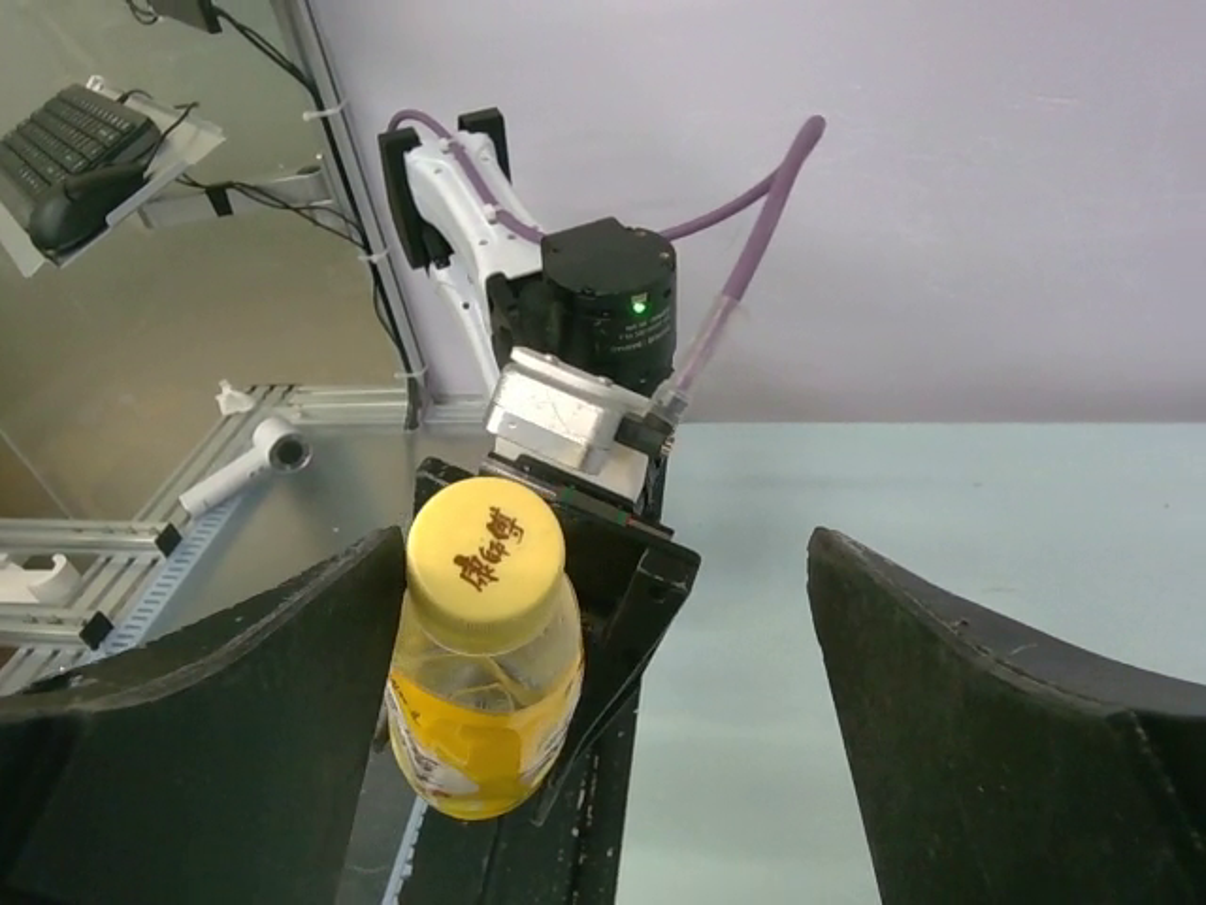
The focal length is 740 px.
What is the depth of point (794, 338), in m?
0.866
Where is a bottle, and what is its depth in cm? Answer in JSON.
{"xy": [483, 689], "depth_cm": 16.3}
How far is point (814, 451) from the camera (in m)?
0.833
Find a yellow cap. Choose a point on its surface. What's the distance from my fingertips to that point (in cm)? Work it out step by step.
Where the fingertips would meet: at (605, 540), depth ≈ 14.9 cm
Yellow cap: at (487, 542), depth ≈ 14.1 cm
Ahead = object depth − fingertip depth = 14.1 − 14.9 = -0.8 cm
Right of the fingertips ≈ -2.2 cm
Down from the fingertips ≈ -0.1 cm
Straight-line distance = √(ahead² + right² + down²) = √((-0.8)² + (-2.2)² + (-0.1)²) = 2.3 cm
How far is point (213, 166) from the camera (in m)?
0.798
